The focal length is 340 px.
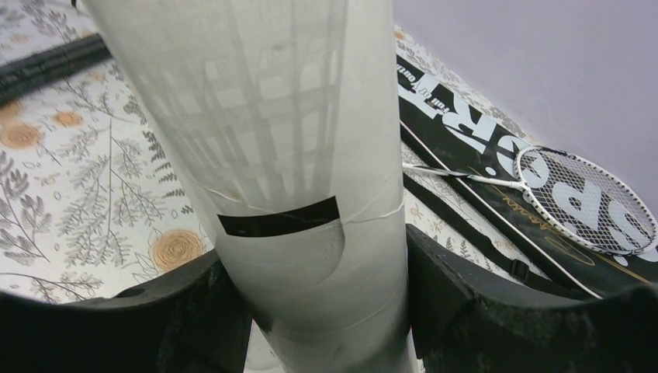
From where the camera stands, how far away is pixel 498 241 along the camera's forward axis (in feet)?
1.344

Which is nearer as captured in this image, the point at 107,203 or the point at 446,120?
the point at 107,203

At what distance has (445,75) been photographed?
0.627 m

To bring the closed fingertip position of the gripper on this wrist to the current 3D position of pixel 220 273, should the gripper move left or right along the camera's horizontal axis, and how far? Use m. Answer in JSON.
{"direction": "left", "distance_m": 0.031}

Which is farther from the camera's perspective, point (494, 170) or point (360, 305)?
point (494, 170)

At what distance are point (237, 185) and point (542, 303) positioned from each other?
0.200 ft

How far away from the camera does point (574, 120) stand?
1.846ft

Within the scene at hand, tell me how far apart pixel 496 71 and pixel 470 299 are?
0.655 metres

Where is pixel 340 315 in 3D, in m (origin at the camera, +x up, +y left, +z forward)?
(-0.034, -0.002, 0.091)

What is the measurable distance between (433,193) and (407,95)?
17.6 cm

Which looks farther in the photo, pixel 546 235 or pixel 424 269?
pixel 546 235

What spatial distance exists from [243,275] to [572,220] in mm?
520

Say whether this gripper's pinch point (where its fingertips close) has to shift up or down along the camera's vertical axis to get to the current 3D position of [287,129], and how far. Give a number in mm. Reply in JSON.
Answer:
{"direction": "up", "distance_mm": 30}

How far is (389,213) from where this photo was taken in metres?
0.084

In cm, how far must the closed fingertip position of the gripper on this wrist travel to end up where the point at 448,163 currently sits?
34.2

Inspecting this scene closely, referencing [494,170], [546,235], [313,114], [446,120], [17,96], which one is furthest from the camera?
[446,120]

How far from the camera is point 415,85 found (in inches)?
21.09

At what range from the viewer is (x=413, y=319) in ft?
0.409

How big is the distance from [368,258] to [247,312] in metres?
0.060

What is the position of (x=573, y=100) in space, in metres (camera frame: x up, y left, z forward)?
(0.149, -0.401, 0.553)

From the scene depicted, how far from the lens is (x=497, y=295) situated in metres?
0.070

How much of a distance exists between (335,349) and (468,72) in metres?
0.670

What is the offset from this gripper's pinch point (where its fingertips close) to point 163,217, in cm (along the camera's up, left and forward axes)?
(-0.6, 14.6, 14.0)

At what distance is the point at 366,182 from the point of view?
0.075 meters

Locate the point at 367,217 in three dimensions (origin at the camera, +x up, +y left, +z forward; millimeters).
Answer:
(-6, -8, 79)

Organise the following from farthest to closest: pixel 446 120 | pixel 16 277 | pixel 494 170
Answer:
1. pixel 446 120
2. pixel 494 170
3. pixel 16 277

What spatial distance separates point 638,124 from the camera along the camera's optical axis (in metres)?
0.509
